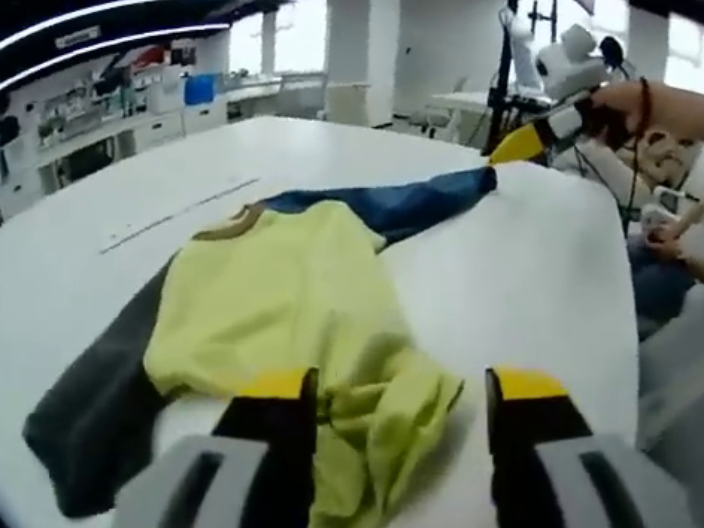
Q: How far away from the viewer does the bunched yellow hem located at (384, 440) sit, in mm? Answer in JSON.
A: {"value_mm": 144}
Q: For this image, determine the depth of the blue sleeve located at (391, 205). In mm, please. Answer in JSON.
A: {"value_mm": 370}
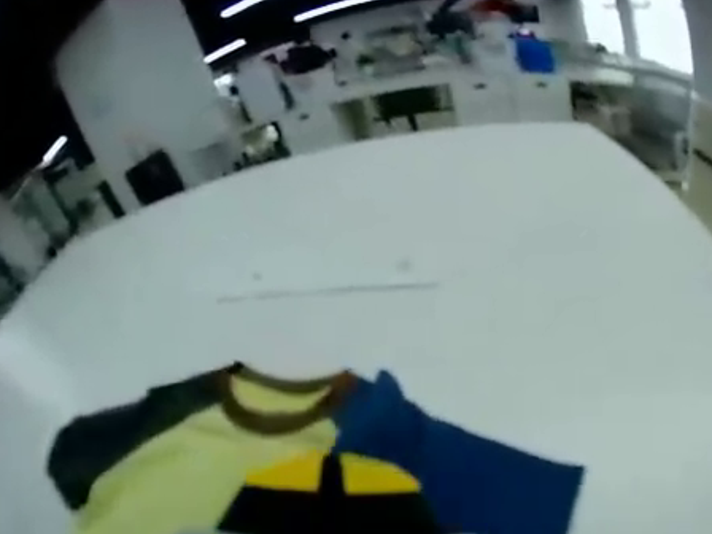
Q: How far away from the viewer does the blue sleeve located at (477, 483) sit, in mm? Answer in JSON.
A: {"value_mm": 158}
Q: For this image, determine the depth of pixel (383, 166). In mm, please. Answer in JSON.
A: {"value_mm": 649}
